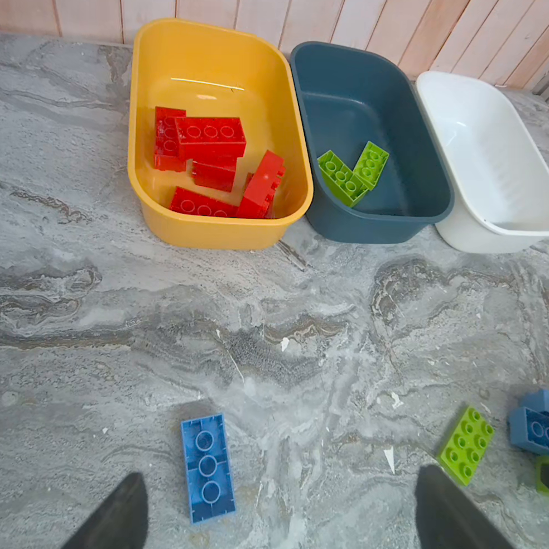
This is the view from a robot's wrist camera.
estimated depth of the yellow tub (centimetres) = 44.5
more distant: the red lego at (261, 189) or the blue lego at (209, 477) = red lego
spatial distance the red lego at (261, 189) to the yellow tub at (209, 71) (centimetres) = 19.4
the blue lego at (209, 477) measured width (centimetres) = 3.1
